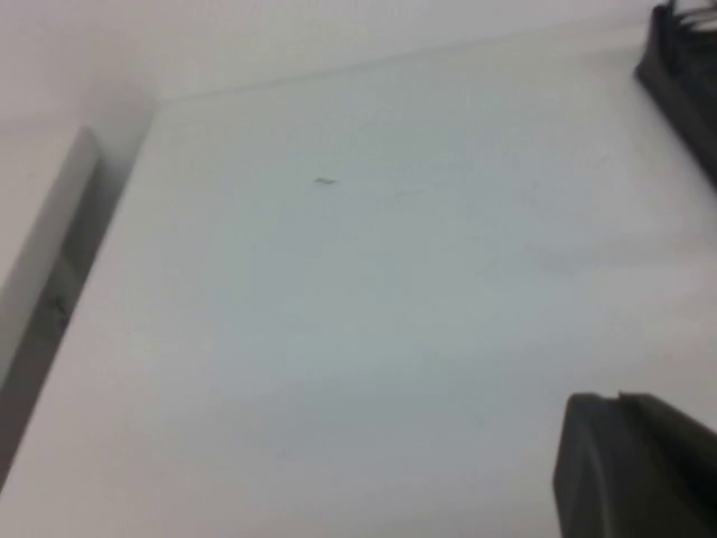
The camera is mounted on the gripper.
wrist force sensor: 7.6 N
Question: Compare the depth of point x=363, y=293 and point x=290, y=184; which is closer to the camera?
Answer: The closer one is point x=363, y=293.

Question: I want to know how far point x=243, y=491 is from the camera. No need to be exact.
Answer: Approximately 29 cm.

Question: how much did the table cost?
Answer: can't tell from a photo

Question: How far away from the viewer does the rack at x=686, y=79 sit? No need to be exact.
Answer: Approximately 43 cm.

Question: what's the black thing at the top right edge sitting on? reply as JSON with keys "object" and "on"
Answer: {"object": "black thing at top right", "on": "white tabletop"}

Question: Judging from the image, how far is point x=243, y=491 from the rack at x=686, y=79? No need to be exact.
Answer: That's roughly 36 cm.

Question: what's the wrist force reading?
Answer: 7.6 N

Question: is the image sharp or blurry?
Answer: blurry, soft focus

